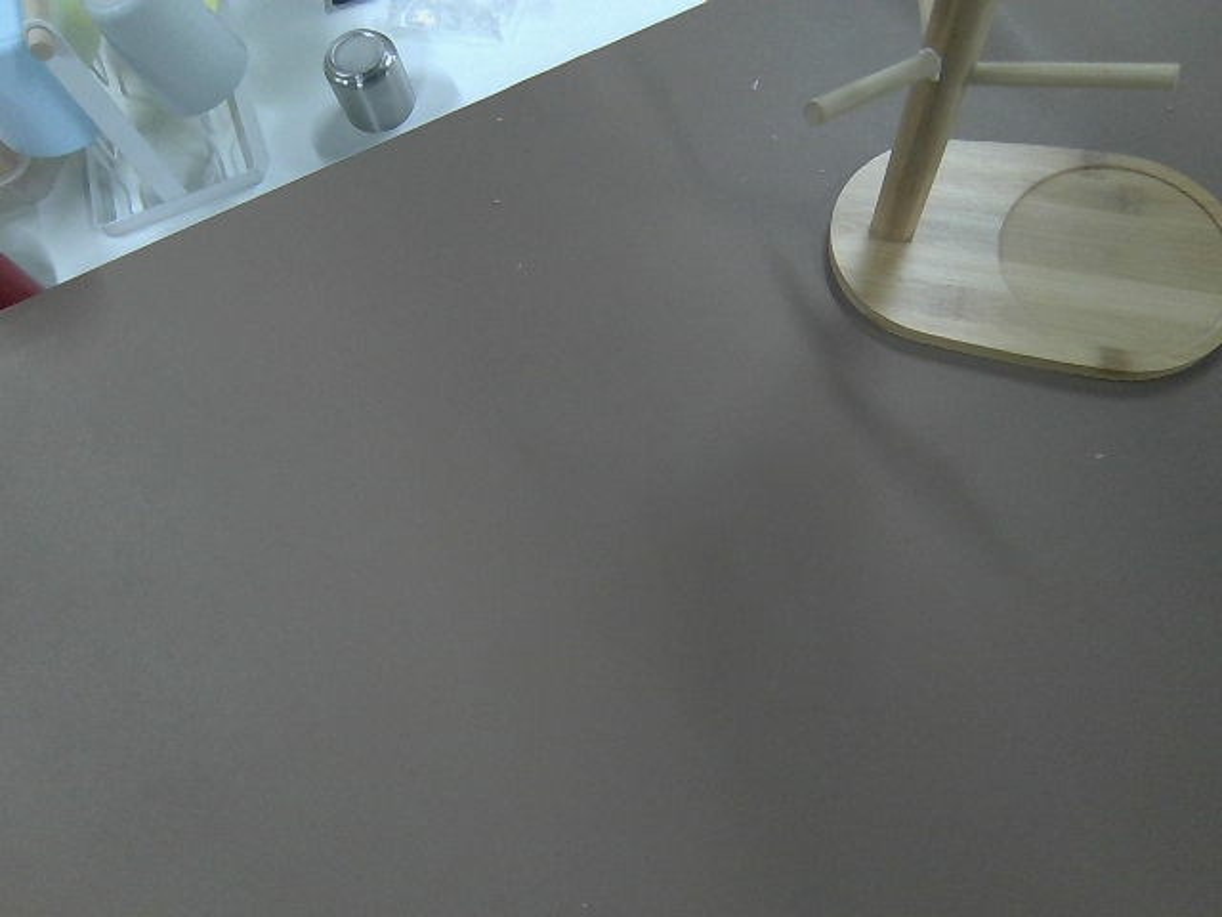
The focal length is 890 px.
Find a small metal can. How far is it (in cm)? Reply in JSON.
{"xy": [363, 65], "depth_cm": 68.6}
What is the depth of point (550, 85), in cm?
56.6
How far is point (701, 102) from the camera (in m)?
0.550
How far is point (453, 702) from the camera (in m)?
0.434
